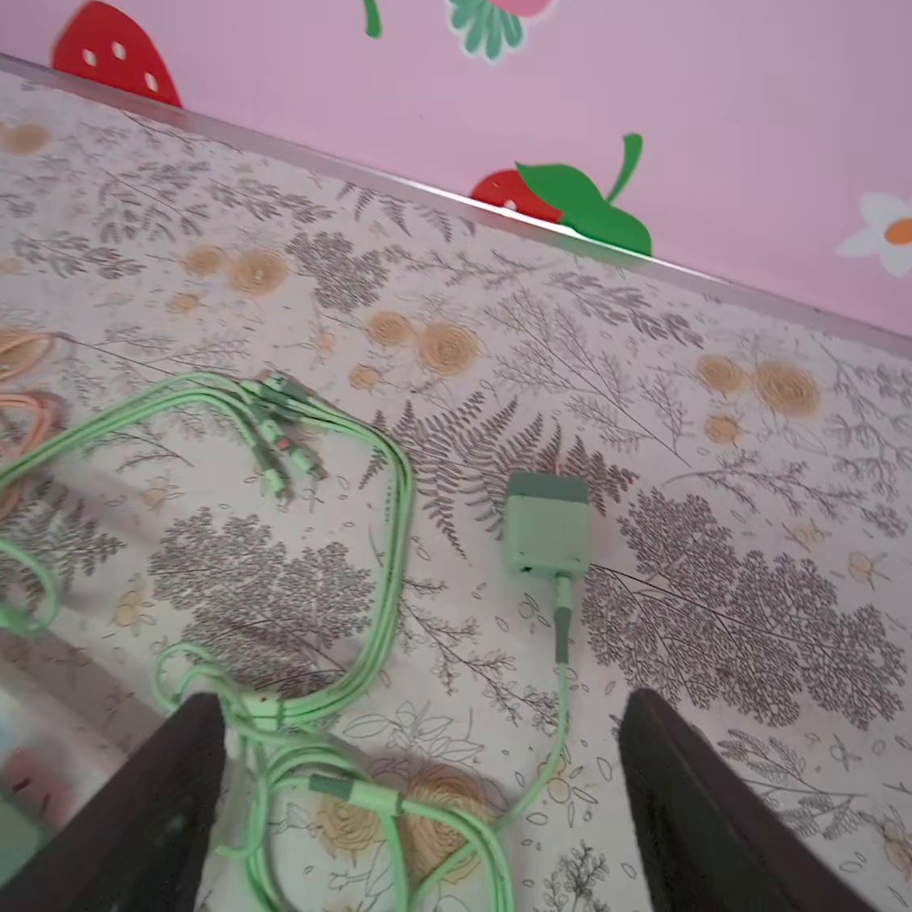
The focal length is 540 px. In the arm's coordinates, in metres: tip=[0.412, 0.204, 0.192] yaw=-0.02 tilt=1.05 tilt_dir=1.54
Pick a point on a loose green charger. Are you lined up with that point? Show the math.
Loose green charger: pixel (544, 531)
Spot straight below the gripper: (414, 770)
Gap right in the picture ~ 0.064 m
Gap up in the picture ~ 0.093 m
Picture right, in the arm's axes = (cos(yaw), sin(yaw)) = (cos(-0.02), sin(-0.02)) = (1.000, -0.020)
Picture up, in the arm's axes = (-sin(yaw), cos(yaw)) = (0.020, 1.000)
Move = gap right * picture right + gap up * picture up = 0.064 * (1.000, -0.020) + 0.093 * (0.020, 1.000) = (0.066, 0.092) m
Goal = tip + move = (0.412, 0.204) + (0.066, 0.092) = (0.478, 0.296) m
Length of the move = sqrt(0.066**2 + 0.092**2) = 0.113 m
Lined up (within 0.02 m)? 0.113 >= 0.02, so no
